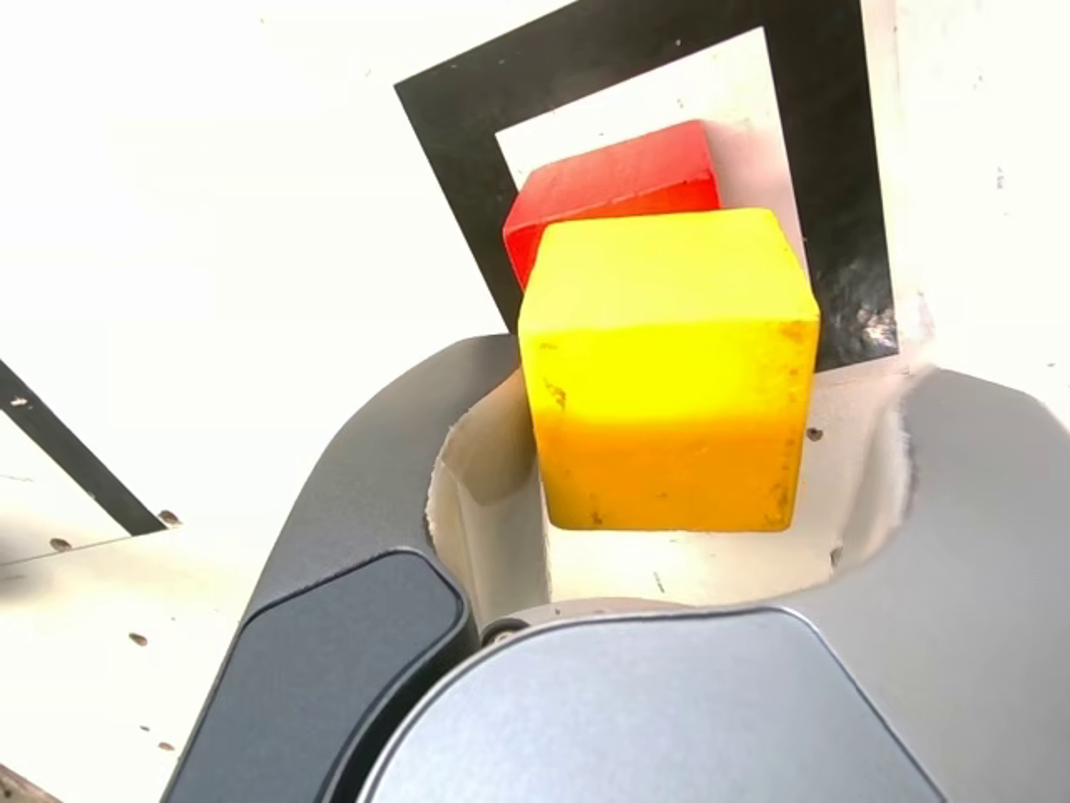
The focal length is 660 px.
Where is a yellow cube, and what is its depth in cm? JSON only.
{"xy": [671, 325], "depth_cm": 8.5}
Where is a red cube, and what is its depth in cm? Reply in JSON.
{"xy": [652, 174], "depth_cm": 12.3}
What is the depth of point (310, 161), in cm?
16.3
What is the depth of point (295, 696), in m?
0.062
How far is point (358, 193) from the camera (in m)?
0.166
